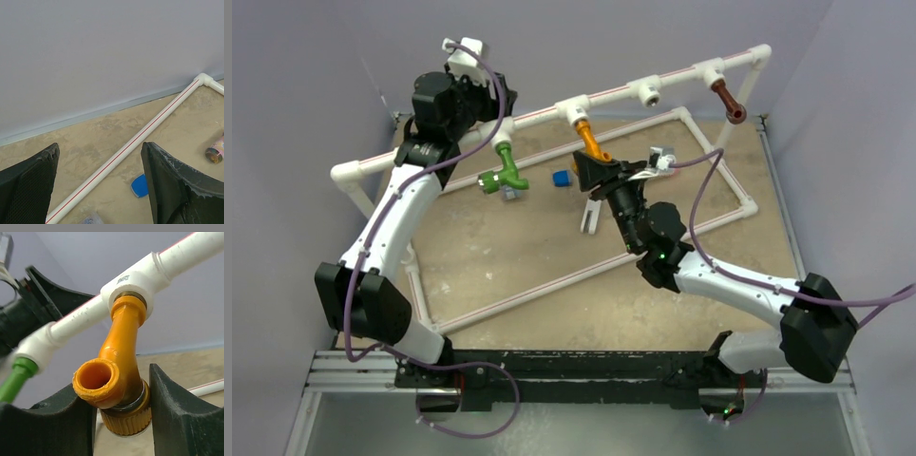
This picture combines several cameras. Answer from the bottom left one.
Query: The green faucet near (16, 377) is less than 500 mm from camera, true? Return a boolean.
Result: true
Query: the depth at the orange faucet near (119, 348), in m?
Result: 0.106 m
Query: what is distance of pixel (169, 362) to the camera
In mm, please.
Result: 708 mm
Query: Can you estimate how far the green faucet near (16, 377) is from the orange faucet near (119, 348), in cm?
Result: 16.3 cm
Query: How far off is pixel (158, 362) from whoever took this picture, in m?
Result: 0.750 m
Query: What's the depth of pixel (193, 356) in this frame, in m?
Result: 0.647 m
